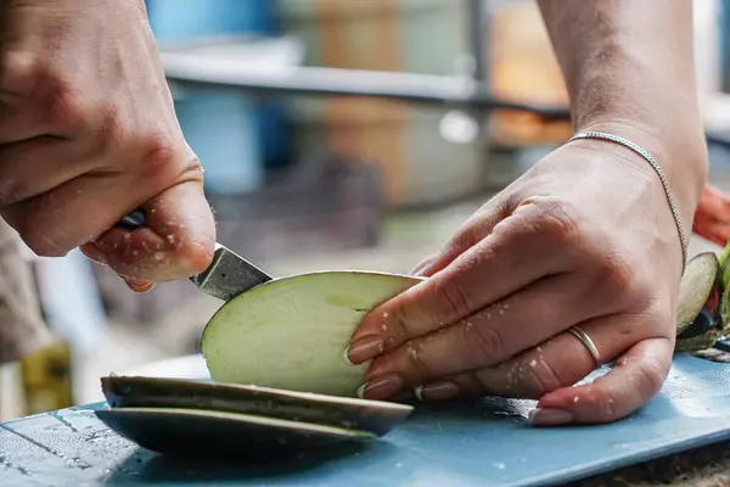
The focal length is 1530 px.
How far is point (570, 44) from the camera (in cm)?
69.9
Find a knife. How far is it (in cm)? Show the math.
Position in the image: (219, 269)
Edge pixels: (122, 218), (254, 286)
Size in pixels = sqrt((254 - 122)**2 + (286 - 218)**2) = 148 px
Real size ~ 5.6 cm
Depth = focal length * real size / size in pixels = 1530 * 5.6 / 148 = 57.9 cm
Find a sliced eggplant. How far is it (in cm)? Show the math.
Position in the image: (254, 403)
Edge pixels: (101, 386), (405, 415)
Size in pixels = sqrt((405 - 101)**2 + (415 - 386)**2) = 305 px
Real size ~ 10.1 cm
Depth = focal length * real size / size in pixels = 1530 * 10.1 / 305 = 50.7 cm
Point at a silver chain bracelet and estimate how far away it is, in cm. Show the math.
Position in the image: (658, 173)
Edge pixels: (601, 132), (686, 262)
Size in pixels = sqrt((686 - 601)**2 + (262 - 132)**2) = 155 px
Real size ~ 6.3 cm
Depth = focal length * real size / size in pixels = 1530 * 6.3 / 155 = 62.2 cm
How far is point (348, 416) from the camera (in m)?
0.504
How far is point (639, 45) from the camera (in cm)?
65.9
